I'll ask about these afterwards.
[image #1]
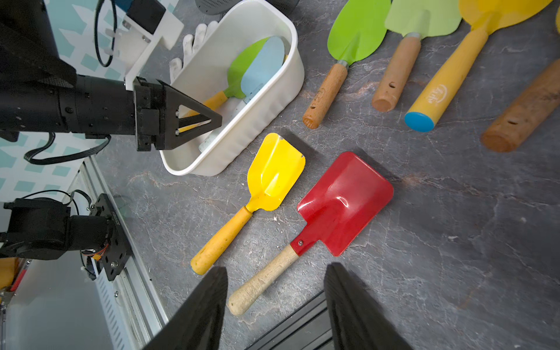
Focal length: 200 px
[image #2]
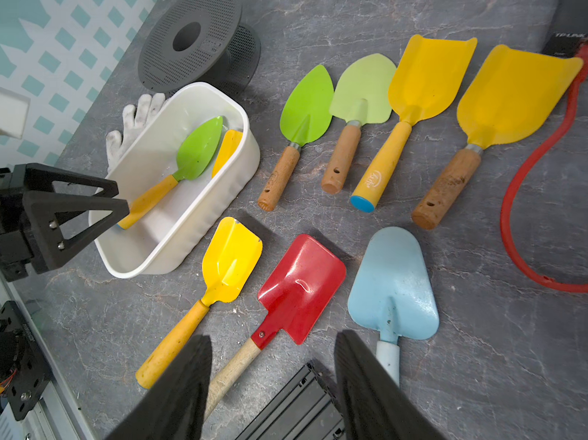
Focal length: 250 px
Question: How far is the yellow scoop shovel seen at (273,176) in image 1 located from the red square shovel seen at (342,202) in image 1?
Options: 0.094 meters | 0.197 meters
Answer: 0.094 meters

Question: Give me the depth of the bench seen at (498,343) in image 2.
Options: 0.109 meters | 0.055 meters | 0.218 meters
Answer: 0.218 meters

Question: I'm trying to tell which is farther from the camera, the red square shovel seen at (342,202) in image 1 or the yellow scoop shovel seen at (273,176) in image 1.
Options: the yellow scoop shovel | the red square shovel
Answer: the yellow scoop shovel

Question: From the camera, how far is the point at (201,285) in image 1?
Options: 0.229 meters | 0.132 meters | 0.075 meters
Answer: 0.075 meters

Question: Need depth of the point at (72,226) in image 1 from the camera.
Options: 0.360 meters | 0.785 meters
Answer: 0.360 meters

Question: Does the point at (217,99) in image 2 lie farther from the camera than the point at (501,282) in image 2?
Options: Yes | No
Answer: Yes

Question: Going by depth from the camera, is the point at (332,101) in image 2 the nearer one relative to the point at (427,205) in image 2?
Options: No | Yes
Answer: No

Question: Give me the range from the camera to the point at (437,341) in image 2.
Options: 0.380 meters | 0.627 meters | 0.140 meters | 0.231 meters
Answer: 0.231 meters

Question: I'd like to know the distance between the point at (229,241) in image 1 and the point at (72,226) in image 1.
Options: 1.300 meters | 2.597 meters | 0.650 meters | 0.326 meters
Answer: 0.326 meters

